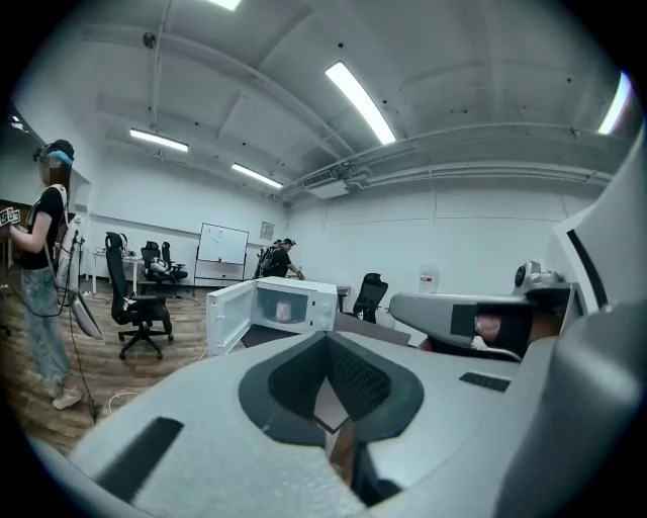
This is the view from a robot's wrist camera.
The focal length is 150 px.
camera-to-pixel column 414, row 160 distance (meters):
2.35
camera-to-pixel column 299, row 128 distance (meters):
2.14
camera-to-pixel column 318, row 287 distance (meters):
0.82
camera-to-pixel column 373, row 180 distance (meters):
2.61
